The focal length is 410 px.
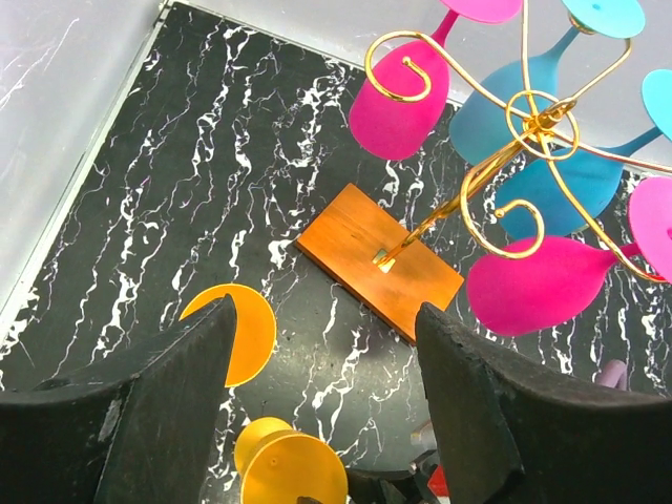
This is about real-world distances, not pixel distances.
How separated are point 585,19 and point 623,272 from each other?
52.3cm

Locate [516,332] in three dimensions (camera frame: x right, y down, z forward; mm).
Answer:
(163, 67, 356)

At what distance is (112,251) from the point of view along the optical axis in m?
0.492

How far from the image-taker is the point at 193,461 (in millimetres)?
105

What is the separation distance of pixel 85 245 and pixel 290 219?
0.252 meters

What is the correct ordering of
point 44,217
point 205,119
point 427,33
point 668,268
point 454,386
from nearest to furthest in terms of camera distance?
point 454,386 → point 668,268 → point 44,217 → point 205,119 → point 427,33

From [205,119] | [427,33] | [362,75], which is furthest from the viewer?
[362,75]

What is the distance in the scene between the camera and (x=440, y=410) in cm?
11.6

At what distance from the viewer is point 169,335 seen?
0.107 meters

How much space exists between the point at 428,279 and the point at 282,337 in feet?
0.689

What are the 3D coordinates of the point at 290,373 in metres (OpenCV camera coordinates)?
(-0.046, 0.144, 0.499)

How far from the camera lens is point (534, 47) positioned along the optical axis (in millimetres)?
612

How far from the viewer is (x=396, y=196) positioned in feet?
2.008

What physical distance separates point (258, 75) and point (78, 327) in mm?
428

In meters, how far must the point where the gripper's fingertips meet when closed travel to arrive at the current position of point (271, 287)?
0.383

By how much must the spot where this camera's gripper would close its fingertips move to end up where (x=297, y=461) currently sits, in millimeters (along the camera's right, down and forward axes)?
(-13, 79, 44)

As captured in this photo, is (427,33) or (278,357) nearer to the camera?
(278,357)

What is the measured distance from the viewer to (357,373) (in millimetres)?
518

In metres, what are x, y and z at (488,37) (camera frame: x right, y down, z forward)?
(0.241, -0.326, 0.610)

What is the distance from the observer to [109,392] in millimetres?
69

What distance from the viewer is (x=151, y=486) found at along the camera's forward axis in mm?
81

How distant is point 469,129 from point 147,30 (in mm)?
491

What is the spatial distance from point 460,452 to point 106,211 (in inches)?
20.43

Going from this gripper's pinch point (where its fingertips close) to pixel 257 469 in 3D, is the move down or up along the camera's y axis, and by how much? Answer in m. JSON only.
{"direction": "down", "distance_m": 0.079}

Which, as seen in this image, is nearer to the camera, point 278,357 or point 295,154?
point 278,357

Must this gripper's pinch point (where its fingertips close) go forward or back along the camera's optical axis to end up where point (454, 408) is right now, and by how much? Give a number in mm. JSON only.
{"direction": "back", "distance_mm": 46}
